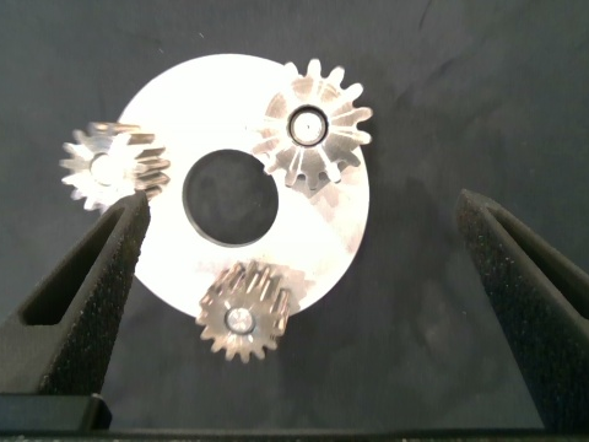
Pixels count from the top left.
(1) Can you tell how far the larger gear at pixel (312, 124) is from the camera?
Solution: 15.9cm
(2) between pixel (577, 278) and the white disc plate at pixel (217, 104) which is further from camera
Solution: The white disc plate at pixel (217, 104)
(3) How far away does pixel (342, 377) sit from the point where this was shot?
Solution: 22.5cm
